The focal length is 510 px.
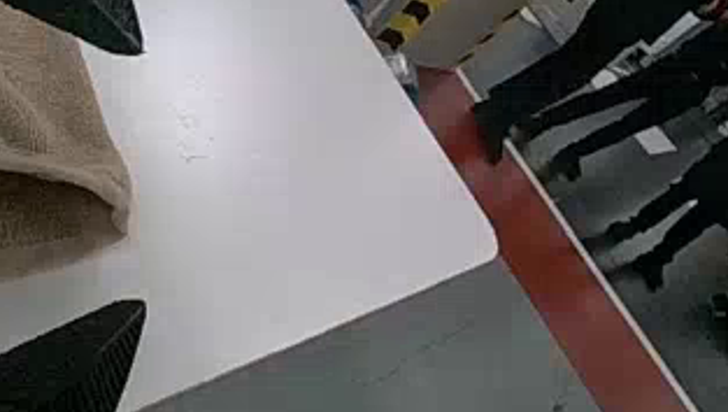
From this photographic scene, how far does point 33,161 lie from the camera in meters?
0.210

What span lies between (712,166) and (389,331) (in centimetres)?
245.1

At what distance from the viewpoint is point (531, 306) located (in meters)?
2.213

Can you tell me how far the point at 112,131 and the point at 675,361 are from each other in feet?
10.864

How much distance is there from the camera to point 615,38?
241.5cm

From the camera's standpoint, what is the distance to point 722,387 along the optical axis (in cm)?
311.0

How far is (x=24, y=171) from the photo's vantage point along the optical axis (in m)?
0.207

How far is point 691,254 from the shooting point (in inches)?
173.89

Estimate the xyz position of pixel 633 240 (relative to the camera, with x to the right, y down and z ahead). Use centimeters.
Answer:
(188.0, 23.8, 361.6)

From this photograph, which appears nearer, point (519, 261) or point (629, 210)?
point (519, 261)

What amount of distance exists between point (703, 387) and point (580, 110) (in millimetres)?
1714

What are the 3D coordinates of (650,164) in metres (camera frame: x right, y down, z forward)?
(3.015, -0.450, 5.421)

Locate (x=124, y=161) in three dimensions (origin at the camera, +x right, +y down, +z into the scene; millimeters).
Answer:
(-142, -26, 292)

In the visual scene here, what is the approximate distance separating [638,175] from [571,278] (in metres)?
2.691

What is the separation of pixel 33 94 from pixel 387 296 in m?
0.262

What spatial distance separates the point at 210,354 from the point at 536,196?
112.98 inches

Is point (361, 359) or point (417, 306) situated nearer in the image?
point (361, 359)

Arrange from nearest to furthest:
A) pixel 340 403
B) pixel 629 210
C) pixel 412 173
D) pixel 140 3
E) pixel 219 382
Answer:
1. pixel 140 3
2. pixel 412 173
3. pixel 219 382
4. pixel 340 403
5. pixel 629 210

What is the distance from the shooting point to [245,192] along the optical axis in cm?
34.2

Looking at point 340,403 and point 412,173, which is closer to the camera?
point 412,173

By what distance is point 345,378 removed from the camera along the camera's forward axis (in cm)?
137.0

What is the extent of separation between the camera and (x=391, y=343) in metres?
1.551

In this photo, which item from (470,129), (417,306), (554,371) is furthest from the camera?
(470,129)
